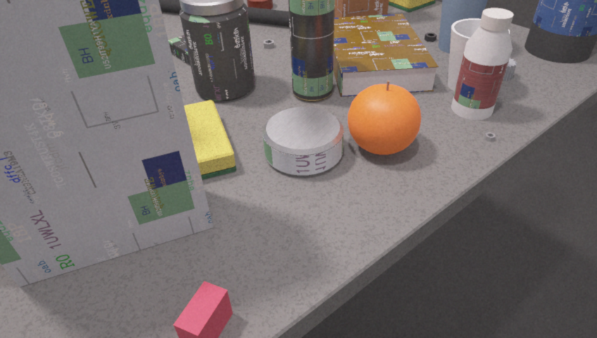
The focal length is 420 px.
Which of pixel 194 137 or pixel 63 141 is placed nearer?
pixel 63 141

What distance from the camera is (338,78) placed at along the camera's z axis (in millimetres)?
551

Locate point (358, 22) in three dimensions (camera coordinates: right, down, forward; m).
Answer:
(0.092, -0.224, 0.647)

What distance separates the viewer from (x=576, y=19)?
561 millimetres

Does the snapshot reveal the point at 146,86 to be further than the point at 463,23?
No

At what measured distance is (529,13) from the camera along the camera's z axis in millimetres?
2396

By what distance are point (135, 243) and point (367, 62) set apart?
35.6cm

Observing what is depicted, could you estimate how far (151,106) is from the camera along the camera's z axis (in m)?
0.292

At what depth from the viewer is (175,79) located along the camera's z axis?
286 millimetres

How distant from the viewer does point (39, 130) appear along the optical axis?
0.894 feet

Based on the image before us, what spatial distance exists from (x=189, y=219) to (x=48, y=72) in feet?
0.533

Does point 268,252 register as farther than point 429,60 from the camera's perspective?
No

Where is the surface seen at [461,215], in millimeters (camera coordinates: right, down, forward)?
(481, 136, 1250)

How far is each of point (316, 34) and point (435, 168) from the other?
0.656 ft

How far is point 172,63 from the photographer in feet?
0.915

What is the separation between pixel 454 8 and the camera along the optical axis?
0.590 meters

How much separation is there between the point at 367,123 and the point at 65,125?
0.262 metres
